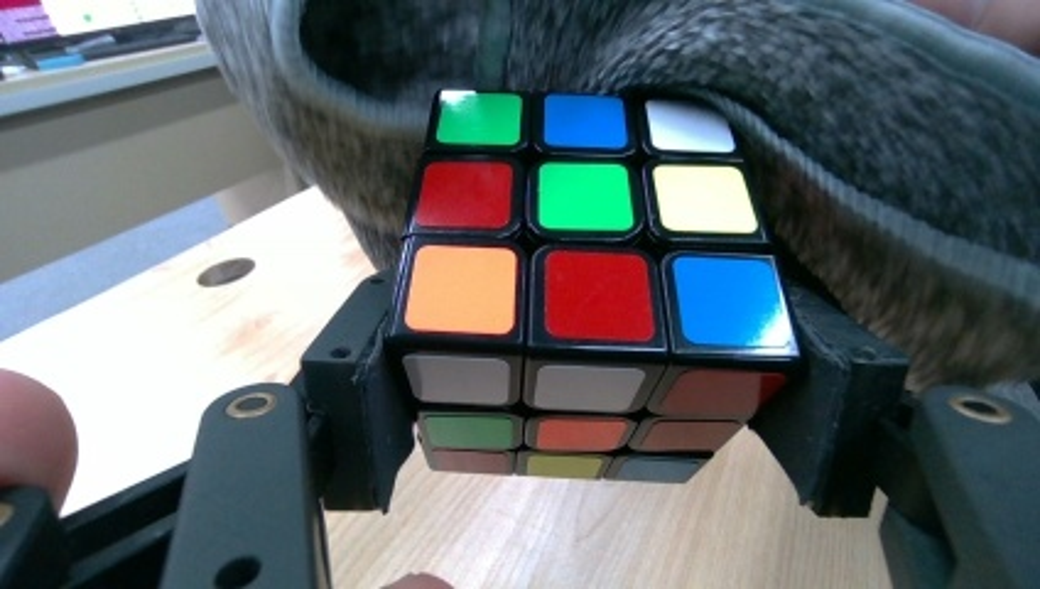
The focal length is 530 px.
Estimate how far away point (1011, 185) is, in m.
0.09
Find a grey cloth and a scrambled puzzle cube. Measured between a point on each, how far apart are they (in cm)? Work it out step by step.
Grey cloth: pixel (879, 104), depth: about 9.9 cm
Scrambled puzzle cube: pixel (594, 344), depth: about 7.5 cm
Gap across the image: about 7.1 cm
Depth gap = 9.9 - 7.5 = 2.4 cm
Total distance = sqrt(gap across the image^2 + depth gap^2) = sqrt(7.1^2 + 2.4^2) = 7.5 cm
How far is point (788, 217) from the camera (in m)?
0.12
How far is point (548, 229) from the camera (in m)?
0.08
